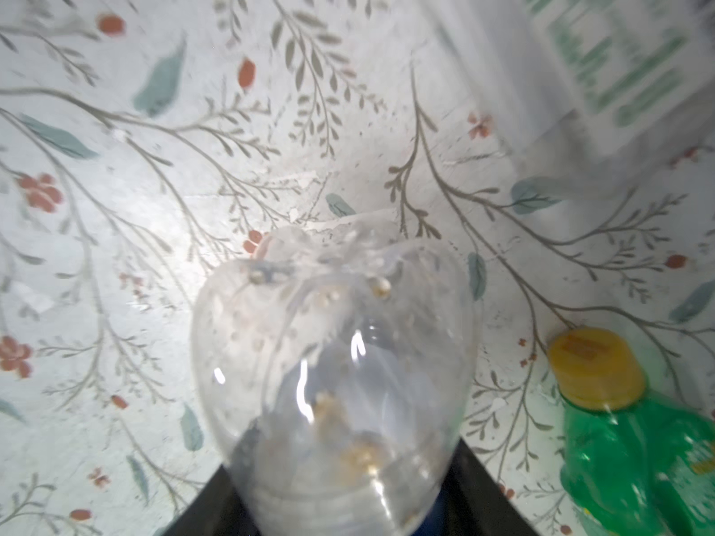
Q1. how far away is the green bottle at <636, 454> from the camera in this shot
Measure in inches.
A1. around 5.0 in

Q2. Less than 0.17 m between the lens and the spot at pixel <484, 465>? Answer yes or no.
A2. yes

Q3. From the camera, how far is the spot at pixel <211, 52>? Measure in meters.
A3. around 0.109 m

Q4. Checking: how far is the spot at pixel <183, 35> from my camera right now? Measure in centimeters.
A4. around 10.8 cm

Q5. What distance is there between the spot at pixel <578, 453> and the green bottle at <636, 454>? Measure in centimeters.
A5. around 2.1 cm

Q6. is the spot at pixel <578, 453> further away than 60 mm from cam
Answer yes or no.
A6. yes

